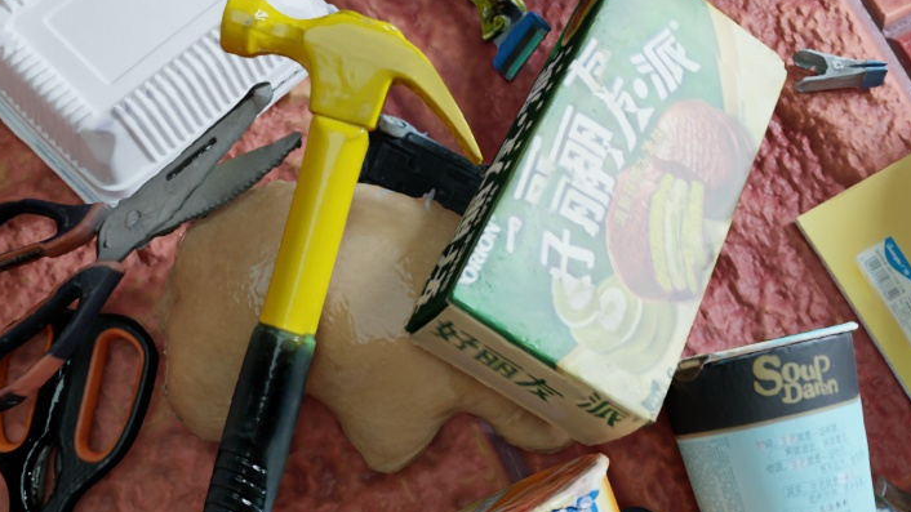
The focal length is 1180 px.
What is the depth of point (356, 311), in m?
0.557
